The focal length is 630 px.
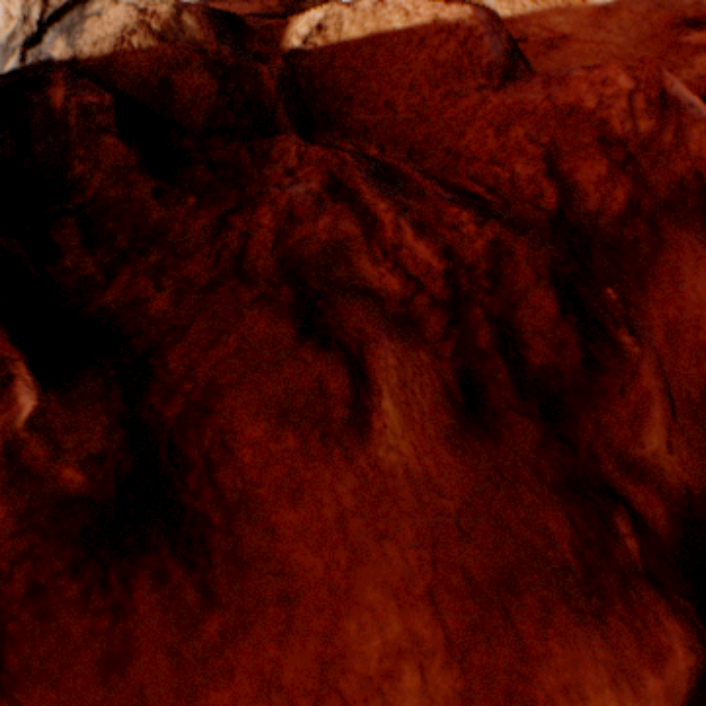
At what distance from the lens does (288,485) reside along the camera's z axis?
228 centimetres

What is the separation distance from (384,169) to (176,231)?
1527 millimetres

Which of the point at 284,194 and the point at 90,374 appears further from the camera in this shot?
the point at 284,194

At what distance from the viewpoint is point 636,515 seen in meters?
3.24

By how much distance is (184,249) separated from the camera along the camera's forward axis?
417 centimetres

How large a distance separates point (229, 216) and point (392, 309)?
1387 mm

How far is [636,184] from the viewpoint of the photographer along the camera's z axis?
459cm

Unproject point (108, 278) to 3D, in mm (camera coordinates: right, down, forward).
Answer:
(-1563, -466, 3882)

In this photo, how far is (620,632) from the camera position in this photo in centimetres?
269

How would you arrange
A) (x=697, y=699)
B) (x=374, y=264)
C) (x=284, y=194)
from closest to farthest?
(x=697, y=699) < (x=374, y=264) < (x=284, y=194)

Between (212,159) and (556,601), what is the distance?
168 inches

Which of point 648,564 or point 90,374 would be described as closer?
point 90,374

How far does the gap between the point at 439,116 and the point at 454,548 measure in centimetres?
377

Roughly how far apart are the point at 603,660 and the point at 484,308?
1.85 metres

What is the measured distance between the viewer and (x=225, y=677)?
1796 millimetres

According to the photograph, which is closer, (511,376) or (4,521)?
(4,521)

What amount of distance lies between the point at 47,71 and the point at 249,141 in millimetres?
2786

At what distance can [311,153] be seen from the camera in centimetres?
459

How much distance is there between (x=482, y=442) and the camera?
314cm

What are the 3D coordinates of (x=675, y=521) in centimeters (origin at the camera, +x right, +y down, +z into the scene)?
(168, 90, 343)

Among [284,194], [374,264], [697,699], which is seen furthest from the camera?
[284,194]

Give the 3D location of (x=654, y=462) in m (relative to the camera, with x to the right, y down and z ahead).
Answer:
(1.59, 0.60, 3.49)

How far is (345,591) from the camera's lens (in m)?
2.08
